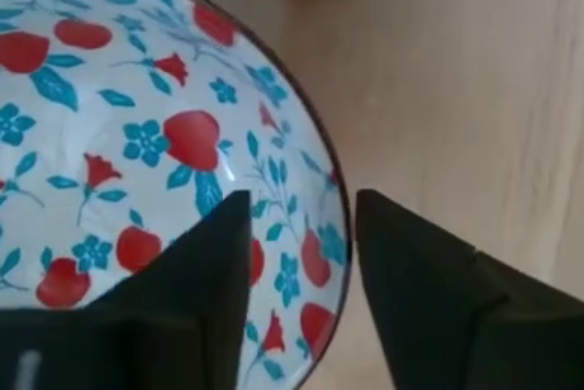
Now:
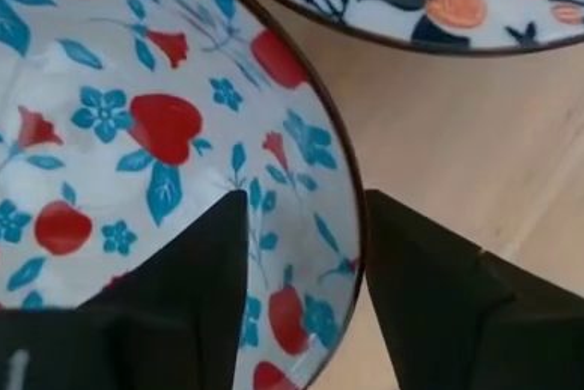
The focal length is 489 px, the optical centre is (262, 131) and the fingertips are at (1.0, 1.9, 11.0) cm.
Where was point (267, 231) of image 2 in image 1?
[289, 196]
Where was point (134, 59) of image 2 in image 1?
[154, 89]
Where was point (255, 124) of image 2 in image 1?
[251, 107]
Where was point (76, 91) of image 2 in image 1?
[120, 129]
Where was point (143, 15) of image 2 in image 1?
[145, 49]
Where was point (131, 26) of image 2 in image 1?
[141, 62]
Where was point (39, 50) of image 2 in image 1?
[86, 103]
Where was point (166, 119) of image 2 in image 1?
[193, 133]
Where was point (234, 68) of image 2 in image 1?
[218, 64]
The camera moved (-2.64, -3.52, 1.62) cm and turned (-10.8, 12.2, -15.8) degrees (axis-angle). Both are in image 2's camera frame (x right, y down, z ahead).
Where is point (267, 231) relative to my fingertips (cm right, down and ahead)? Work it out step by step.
In image 1: (289, 196)
Lens distortion: small
Without the rotation = (289, 196) rotated by (10.8, -12.2, 15.8) degrees = (179, 95)
Disparity in y = 95 - 231 = -136 px
Pixels from centre = 95 - 131 = -36 px
Depth = (focal length × move down - pixels from centre × move ahead) / disparity = (489 × (-3.52) - (-36) × 1.62) / (-136) = (-1721.28 - (-58.32)) / (-136) = -1662.96 / (-136) = 12.2 cm
Right of the camera = (x - centre x) × depth / focal length = (267 - 262) × 12.2 / 489 = 0.1 cm
Down from the camera = (y - centre y) × depth / focal length = (231 - 131) × 12.2 / 489 = 2.5 cm
Offset = (right, down, depth) - fingertips = (0.1, 2.5, 12.2) - (1.0, 1.9, 11.0) = (-0.9, 0.6, 1.2) cm
Between the fingers? maybe
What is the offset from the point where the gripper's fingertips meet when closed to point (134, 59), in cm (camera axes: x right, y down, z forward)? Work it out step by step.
In image 1: (154, 89)
Lens distortion: small
Without the rotation = (154, 89) rotated by (10.8, -12.2, 15.8) degrees = (63, -59)
Disparity in y = -59 - 59 = -118 px
Pixels from centre = -59 - 131 = -190 px
Depth = (focal length × move down - pixels from centre × move ahead) / disparity = (489 × (-3.52) - (-190) × 1.62) / (-118) = (-1721.28 - (-307.8)) / (-118) = -1413.48 / (-118) = 12.0 cm
Right of the camera = (x - centre x) × depth / focal length = (134 - 262) × 12.0 / 489 = -3.1 cm
Down from the camera = (y - centre y) × depth / focal length = (59 - 131) × 12.0 / 489 = -1.8 cm
Offset = (right, down, depth) - fingertips = (-3.1, -1.8, 12.0) - (1.0, 1.9, 11.0) = (-4.1, -3.7, 1.0) cm
Between the fingers? no
